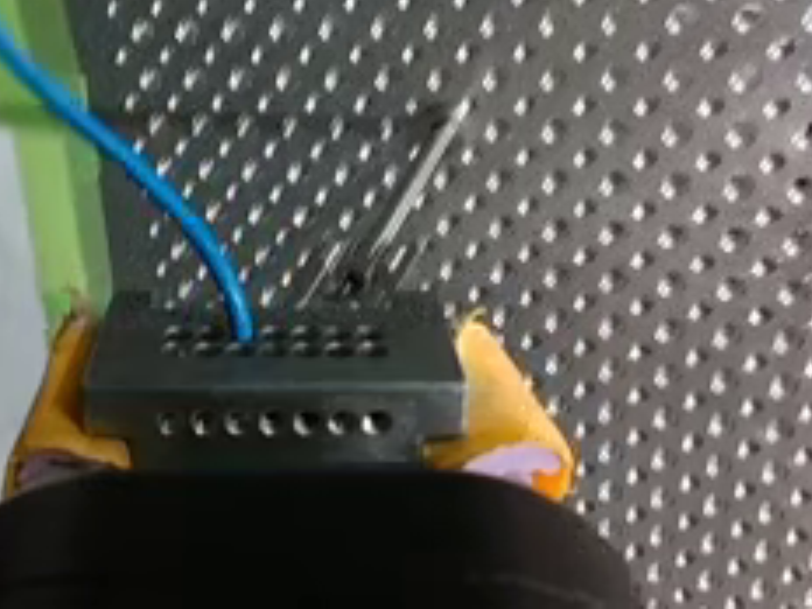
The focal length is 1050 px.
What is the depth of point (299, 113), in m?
0.41
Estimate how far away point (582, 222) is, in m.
0.39
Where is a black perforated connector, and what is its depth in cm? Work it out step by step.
Position in the image: (274, 376)
Opposite edges: (85, 383), (463, 383)
Size in the image = 463 - 85 = 378 px
Physical size ~ 4.0 cm
Depth = focal length * physical size / size in the image = 1050 * 4.0 / 378 = 11.1 cm
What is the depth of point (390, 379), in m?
0.11
